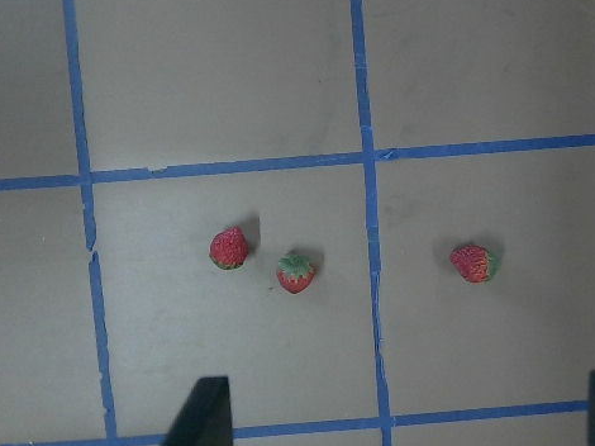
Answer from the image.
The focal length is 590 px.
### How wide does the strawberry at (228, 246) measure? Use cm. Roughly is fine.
3 cm

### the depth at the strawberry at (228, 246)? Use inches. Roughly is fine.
19 in

